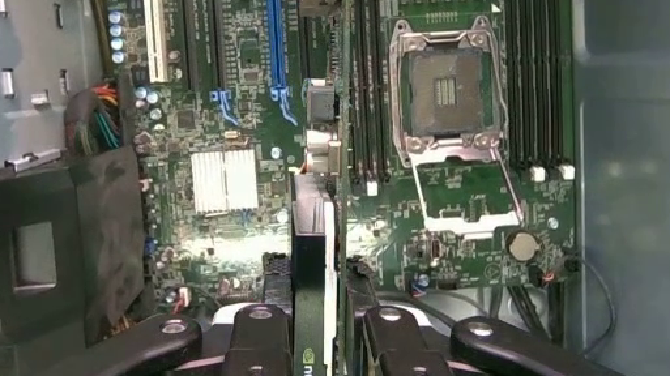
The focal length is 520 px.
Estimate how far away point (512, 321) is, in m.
0.390
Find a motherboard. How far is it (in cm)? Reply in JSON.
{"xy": [453, 18], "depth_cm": 35.6}
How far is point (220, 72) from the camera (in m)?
0.357
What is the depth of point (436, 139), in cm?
35.9
